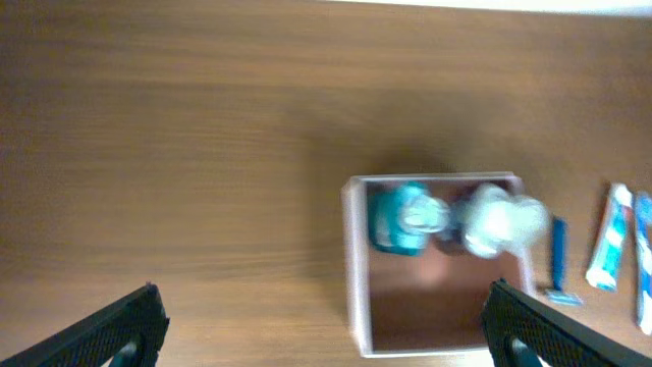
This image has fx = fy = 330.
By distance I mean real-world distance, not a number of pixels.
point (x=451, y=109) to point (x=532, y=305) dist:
46.1cm
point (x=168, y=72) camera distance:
47.2cm
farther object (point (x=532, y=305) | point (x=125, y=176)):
point (x=125, y=176)
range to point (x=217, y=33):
48.7cm
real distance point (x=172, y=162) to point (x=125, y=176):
6.4cm
